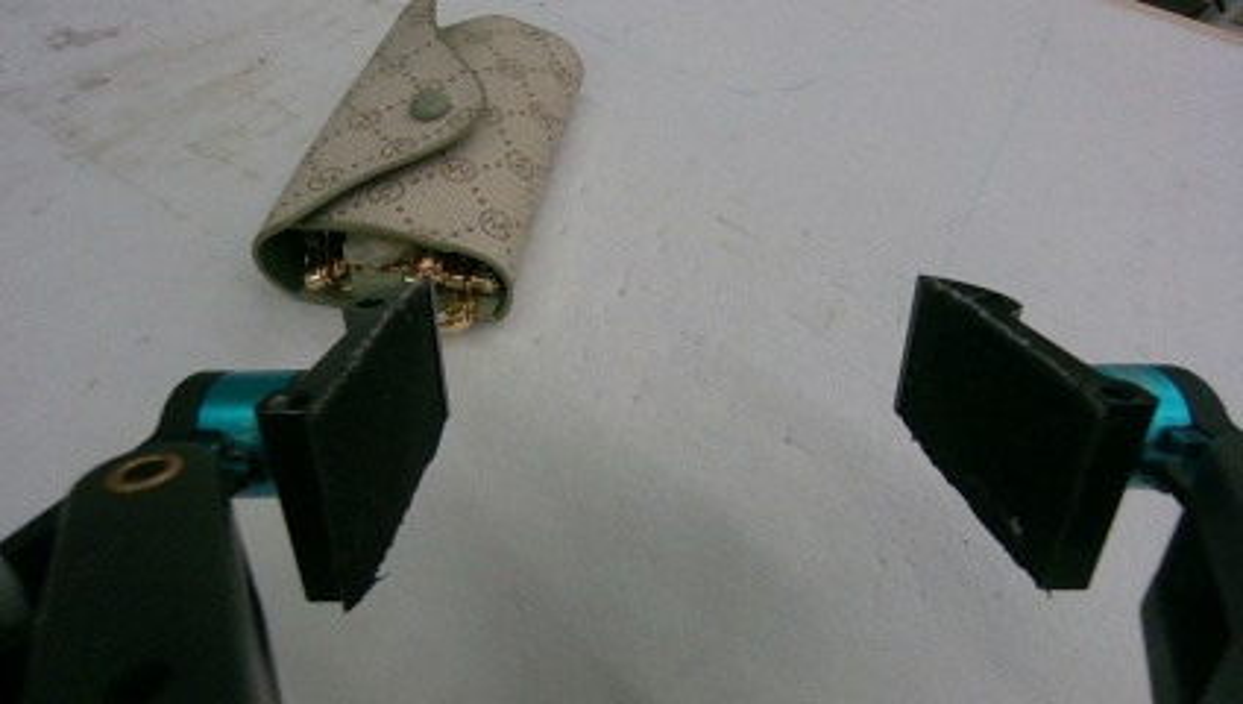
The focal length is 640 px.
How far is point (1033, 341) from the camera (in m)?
0.084
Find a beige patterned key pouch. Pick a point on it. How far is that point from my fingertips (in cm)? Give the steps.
Where the fingertips would meet: at (670, 388), depth ≈ 11.2 cm
Beige patterned key pouch: at (408, 203), depth ≈ 14.9 cm
Ahead = object depth - fingertip depth = 14.9 - 11.2 = 3.7 cm
Right of the fingertips ≈ -5.8 cm
Down from the fingertips ≈ -4.1 cm
Distance = √(ahead² + right² + down²) = √(3.7² + (-5.8)² + (-4.1)²) = 8.0 cm
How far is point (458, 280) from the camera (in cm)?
15.6
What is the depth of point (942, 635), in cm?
12.7
